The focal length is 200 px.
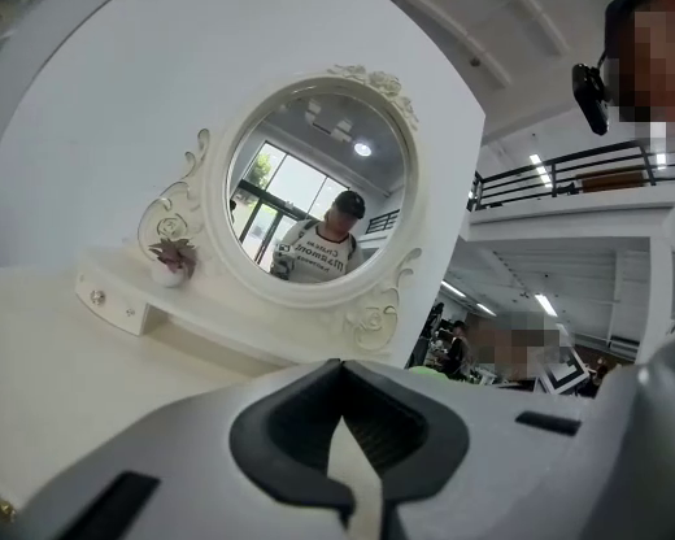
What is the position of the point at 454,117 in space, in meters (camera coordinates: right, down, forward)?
(0.450, -0.588, 0.561)

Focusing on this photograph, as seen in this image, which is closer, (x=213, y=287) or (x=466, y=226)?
(x=213, y=287)

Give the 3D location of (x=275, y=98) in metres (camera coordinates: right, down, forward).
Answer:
(-0.153, -0.418, 0.370)

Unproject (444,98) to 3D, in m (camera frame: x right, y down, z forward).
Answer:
(0.405, -0.656, 0.533)

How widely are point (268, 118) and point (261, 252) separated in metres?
0.331

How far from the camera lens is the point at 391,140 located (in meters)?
0.504

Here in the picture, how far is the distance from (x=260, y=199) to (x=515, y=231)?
9.973 feet

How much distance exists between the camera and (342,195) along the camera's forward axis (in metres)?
0.480

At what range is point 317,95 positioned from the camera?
0.423 meters

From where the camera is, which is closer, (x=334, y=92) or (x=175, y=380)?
(x=175, y=380)

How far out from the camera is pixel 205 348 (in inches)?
13.46

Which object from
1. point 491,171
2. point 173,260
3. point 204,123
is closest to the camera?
point 173,260

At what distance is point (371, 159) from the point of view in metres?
0.494

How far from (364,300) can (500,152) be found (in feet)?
17.972

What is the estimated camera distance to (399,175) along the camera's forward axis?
51.6 centimetres

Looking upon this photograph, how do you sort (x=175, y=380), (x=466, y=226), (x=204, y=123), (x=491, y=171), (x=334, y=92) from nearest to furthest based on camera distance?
(x=175, y=380) → (x=204, y=123) → (x=334, y=92) → (x=466, y=226) → (x=491, y=171)

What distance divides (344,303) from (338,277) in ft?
0.210

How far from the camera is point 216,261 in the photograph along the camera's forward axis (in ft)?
1.231

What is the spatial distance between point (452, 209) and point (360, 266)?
1.327ft

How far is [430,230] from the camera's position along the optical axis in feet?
1.799

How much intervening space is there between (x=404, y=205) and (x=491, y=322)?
19.568 ft

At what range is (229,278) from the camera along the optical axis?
387mm

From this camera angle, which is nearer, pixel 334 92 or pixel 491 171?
pixel 334 92
